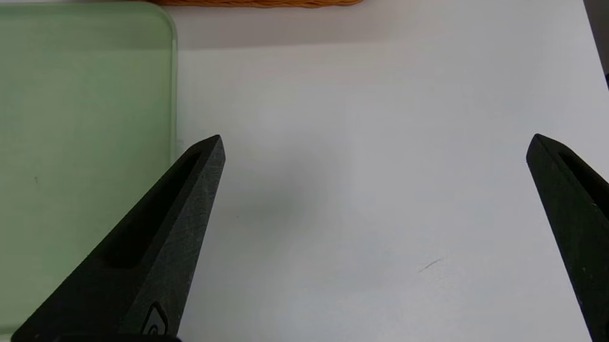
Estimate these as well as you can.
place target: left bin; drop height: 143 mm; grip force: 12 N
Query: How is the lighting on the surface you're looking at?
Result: Soft, with faint shadows
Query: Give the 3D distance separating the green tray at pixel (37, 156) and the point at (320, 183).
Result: 227 mm
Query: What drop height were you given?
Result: The drop height I was given is 143 mm.
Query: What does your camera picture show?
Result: It shows a white tabletop with a pale green tray at the left, a bit of something orange-brown and textured at the top, and my open dark gripper fingers.
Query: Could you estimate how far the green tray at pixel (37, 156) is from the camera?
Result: 335 mm
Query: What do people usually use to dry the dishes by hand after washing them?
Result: A dish towel
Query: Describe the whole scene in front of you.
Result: I'm looking down at a mostly bare white surface, with my two dark gripper fingers reaching in from the left and right. A pale green tray lies along the left side, and part of an orange-brown textured item shows at the top edge. There is nothing between my fingers.
